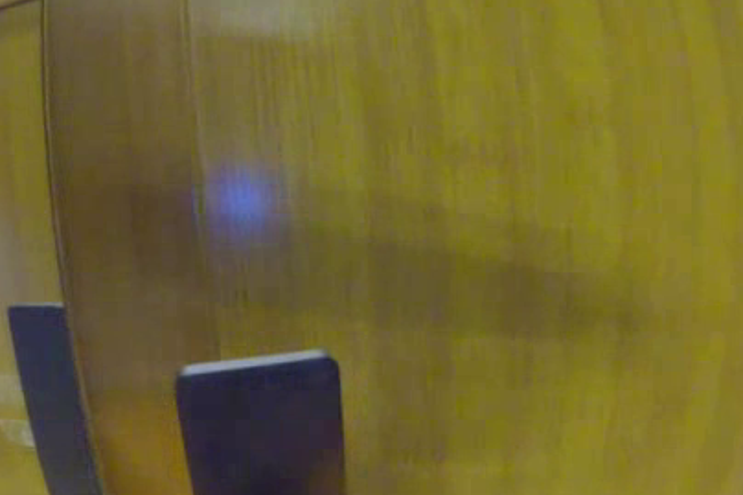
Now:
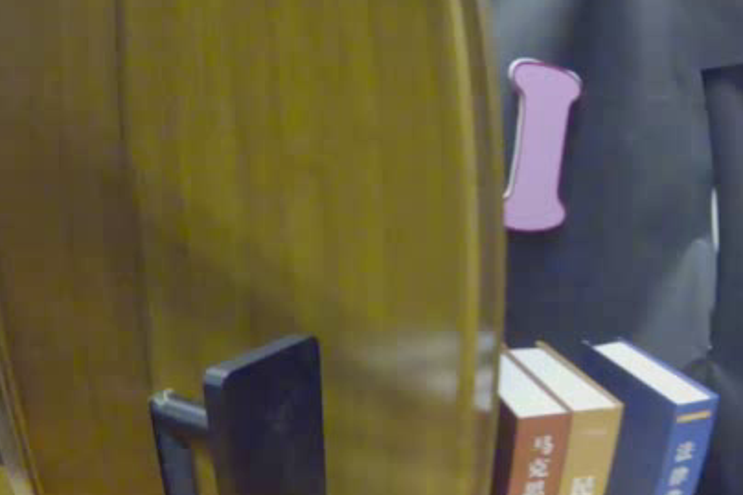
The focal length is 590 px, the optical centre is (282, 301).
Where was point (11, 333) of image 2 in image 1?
moved
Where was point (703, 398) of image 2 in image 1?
out of view
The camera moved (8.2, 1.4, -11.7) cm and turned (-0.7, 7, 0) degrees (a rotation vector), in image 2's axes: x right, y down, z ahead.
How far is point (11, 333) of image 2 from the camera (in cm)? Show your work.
Same point in image 1: it moved, so can't triangulate
Depth by eye ~ 12.6 cm
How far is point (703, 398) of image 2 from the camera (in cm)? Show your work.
Same point in image 1: out of view, so can't triangulate
Depth by eye ~ 34.4 cm
